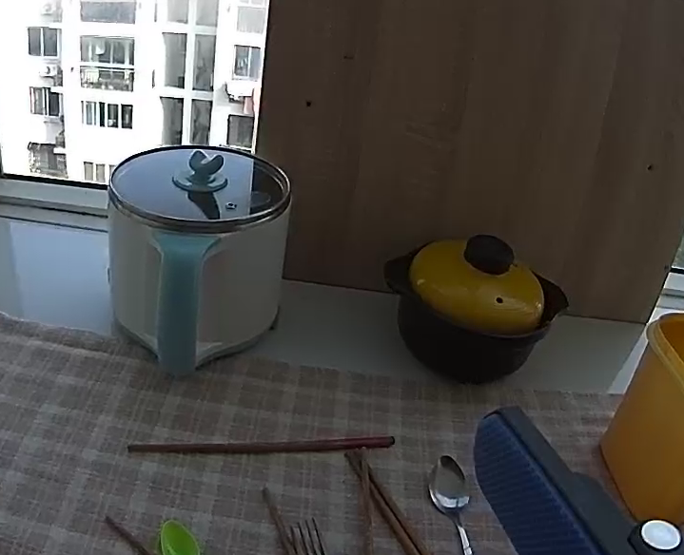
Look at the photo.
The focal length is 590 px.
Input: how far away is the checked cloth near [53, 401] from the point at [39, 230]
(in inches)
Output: ~12.3 in
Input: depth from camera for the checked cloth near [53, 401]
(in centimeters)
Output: ~44.8 cm
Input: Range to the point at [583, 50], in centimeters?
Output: ~56.2 cm
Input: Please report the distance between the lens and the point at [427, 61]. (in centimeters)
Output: ~56.5 cm
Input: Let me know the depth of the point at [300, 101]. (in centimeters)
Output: ~58.1 cm
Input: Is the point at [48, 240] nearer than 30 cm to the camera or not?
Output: no
